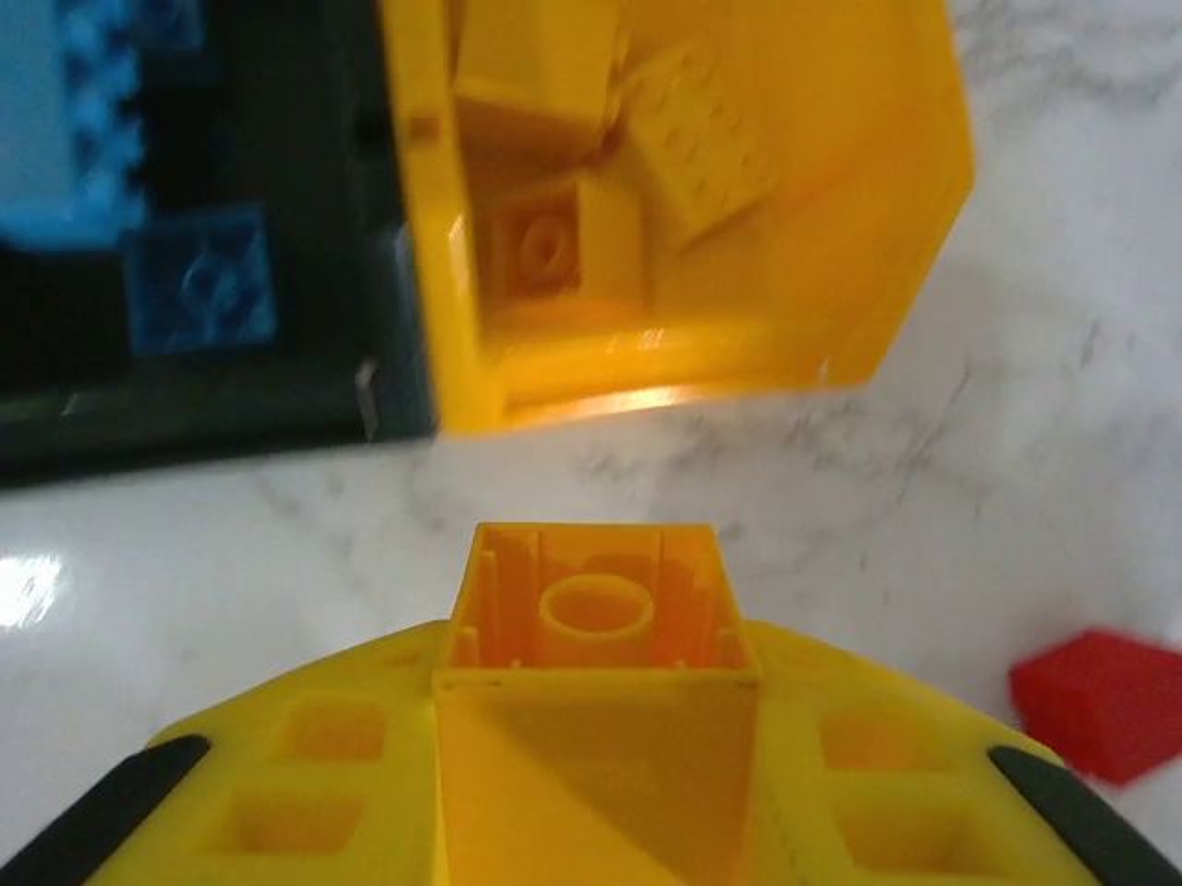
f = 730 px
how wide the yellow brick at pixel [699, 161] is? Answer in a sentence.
The yellow brick at pixel [699, 161] is roughly 3.6 centimeters across.

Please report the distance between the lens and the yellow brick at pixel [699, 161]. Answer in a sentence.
The camera is separated from the yellow brick at pixel [699, 161] by 20.3 centimeters.

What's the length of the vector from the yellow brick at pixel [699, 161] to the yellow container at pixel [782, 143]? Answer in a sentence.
The distance of the yellow brick at pixel [699, 161] from the yellow container at pixel [782, 143] is about 2.5 centimeters.

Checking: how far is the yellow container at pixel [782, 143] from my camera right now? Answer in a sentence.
The distance between the lens and the yellow container at pixel [782, 143] is 20.7 centimeters.

